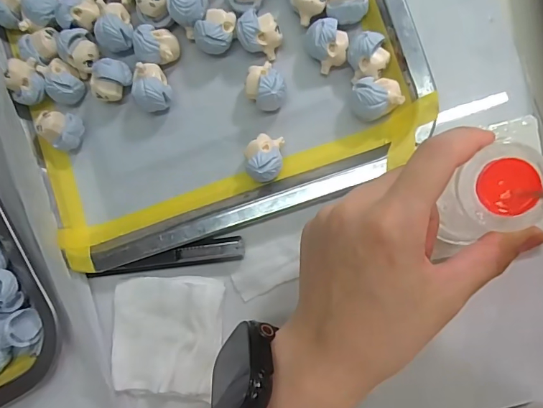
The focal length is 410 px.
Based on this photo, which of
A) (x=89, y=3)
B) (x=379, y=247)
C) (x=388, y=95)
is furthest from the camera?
(x=89, y=3)

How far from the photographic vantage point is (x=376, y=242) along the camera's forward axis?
16.5 cm

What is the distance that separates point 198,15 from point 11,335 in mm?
233

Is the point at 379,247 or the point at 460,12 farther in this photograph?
the point at 460,12

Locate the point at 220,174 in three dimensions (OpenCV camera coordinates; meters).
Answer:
(-0.033, -0.019, 0.268)

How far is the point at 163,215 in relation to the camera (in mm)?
271

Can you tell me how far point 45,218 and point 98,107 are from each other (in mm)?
82

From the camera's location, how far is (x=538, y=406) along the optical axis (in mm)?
238

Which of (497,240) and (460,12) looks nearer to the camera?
(497,240)

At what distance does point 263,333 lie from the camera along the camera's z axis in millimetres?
195

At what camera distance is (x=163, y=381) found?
10.32 inches

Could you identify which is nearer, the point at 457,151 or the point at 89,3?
the point at 457,151

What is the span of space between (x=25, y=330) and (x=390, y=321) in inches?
9.35

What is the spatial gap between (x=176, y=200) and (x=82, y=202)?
0.066m

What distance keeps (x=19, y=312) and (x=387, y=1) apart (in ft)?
0.991

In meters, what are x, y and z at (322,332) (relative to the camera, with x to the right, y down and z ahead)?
(0.022, 0.057, 0.181)

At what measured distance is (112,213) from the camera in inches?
10.97

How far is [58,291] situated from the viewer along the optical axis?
265 millimetres

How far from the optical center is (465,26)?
9.92 inches

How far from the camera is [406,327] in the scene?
0.171 metres

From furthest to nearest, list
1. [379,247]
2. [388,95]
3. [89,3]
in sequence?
1. [89,3]
2. [388,95]
3. [379,247]

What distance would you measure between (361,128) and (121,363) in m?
0.216

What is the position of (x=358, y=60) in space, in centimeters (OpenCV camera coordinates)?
(5.1, -8.3, 23.8)
